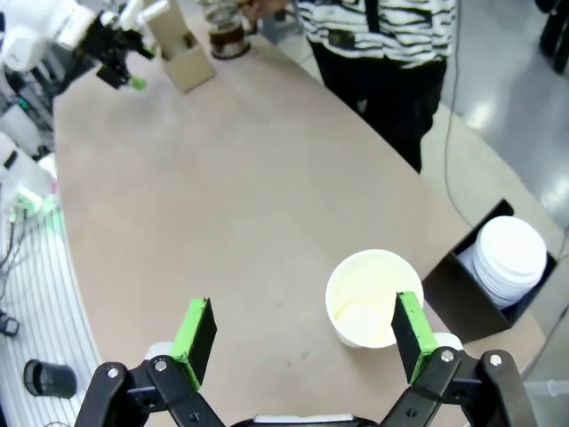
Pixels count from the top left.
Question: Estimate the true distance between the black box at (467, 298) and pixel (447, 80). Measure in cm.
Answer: 205.2

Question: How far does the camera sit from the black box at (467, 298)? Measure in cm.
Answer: 31.4

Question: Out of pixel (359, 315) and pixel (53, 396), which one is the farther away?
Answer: pixel (53, 396)

